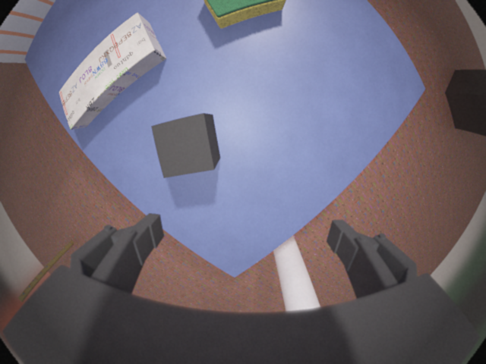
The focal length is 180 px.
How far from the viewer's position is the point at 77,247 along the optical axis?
1388 millimetres

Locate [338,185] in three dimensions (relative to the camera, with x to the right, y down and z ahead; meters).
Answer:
(0.144, 0.006, 0.244)

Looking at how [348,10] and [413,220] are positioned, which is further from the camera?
[413,220]

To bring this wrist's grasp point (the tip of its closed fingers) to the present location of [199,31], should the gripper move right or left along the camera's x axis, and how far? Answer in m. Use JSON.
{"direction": "left", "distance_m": 0.059}

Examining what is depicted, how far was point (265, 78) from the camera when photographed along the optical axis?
0.641ft

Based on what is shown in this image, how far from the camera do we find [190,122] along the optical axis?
0.160 m

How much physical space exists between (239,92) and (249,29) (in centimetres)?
9.1

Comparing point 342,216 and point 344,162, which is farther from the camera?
point 342,216

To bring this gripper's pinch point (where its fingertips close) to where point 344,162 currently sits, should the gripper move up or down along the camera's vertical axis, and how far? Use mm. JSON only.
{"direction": "up", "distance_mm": 59}

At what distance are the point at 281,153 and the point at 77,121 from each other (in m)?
0.298

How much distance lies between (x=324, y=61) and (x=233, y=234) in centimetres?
28.5

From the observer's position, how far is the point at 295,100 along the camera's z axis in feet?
0.670

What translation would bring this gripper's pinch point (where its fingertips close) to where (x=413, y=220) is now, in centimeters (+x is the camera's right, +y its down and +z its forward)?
(184.2, 39.3, 117.7)

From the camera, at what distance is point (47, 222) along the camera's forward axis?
129.2 centimetres

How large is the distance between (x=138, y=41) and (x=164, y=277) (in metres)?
1.809

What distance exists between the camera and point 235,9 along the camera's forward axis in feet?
0.437

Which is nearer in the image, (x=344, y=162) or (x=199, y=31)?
(x=199, y=31)

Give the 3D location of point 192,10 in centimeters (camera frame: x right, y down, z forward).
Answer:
(-6.8, -23.3, 15.6)

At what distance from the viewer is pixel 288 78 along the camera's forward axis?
195mm

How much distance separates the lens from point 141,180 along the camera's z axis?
239 millimetres

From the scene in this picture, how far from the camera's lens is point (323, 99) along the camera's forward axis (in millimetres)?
202

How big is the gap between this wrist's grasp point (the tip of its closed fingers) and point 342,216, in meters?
1.367

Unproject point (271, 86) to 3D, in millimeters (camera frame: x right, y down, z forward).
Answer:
(35, -118, 199)

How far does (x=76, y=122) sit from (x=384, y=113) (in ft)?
1.518

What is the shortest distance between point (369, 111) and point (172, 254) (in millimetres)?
1537
